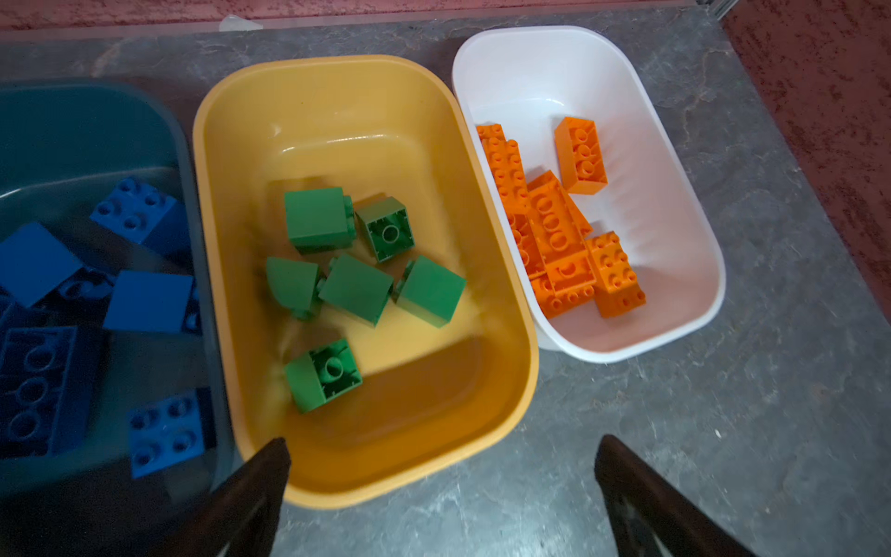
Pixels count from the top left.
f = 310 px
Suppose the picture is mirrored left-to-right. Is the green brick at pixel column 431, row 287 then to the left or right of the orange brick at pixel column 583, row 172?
Right.
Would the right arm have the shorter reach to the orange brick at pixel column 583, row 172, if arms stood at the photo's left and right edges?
Yes.
